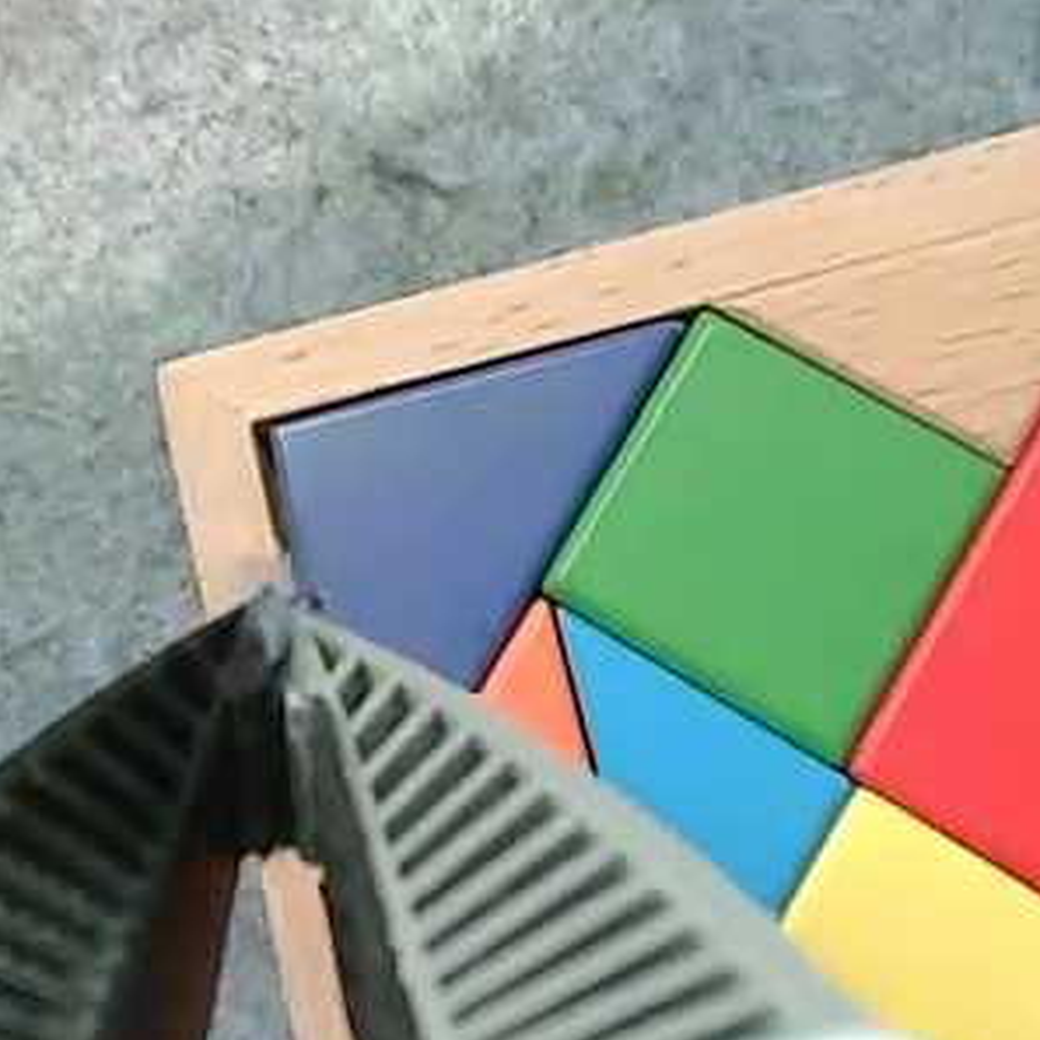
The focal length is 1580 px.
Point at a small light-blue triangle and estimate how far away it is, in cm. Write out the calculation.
Position in the image: (709, 768)
Edges: (582, 707), (816, 846)
Size in pixels = sqrt((816 - 582)^2 + (846 - 707)^2) = 272 px
Actual size: about 2.7 cm
Depth = focal length * actual size / size in pixels = 1580 * 2.7 / 272 = 15.7 cm
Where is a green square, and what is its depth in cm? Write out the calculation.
Position in the image: (779, 530)
Edges: (622, 447), (920, 618)
Size in pixels = sqrt((920 - 622)^2 + (618 - 447)^2) = 344 px
Actual size: about 3.4 cm
Depth = focal length * actual size / size in pixels = 1580 * 3.4 / 344 = 15.6 cm
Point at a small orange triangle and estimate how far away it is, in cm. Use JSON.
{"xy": [541, 688], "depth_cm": 16.5}
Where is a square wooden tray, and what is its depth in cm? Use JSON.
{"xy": [446, 341], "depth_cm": 17.4}
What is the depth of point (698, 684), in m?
0.16
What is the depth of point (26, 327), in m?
0.19
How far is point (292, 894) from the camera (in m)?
0.17
